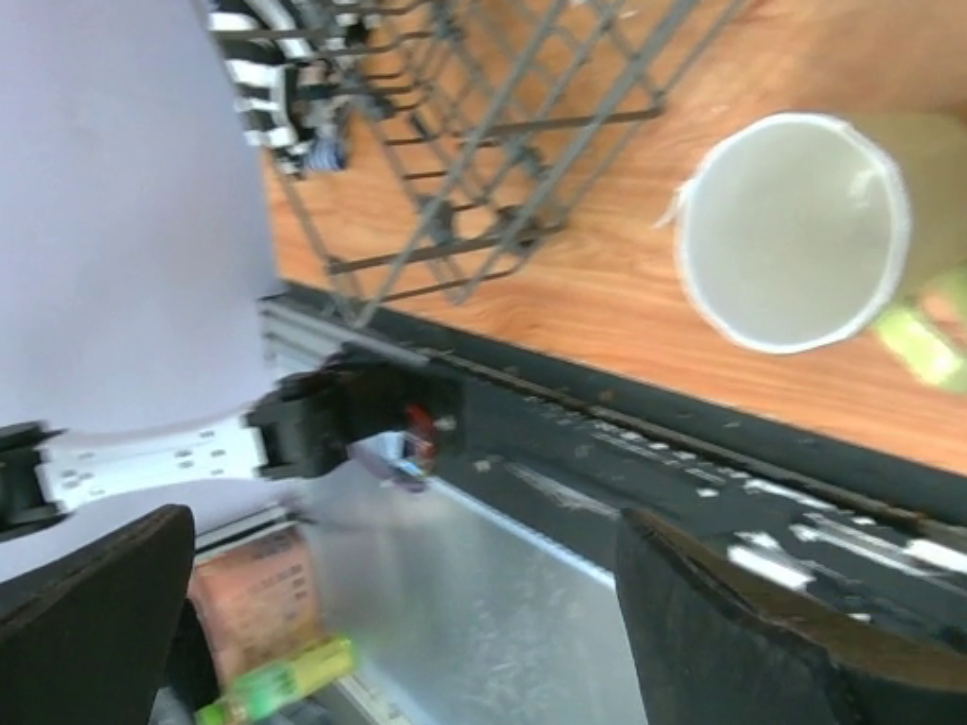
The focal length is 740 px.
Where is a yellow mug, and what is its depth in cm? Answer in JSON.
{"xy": [822, 223], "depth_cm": 32.5}
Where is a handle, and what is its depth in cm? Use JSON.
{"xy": [949, 365], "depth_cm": 23.3}
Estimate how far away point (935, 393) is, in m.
0.333
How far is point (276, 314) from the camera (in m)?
0.905
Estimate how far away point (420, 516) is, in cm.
76.0
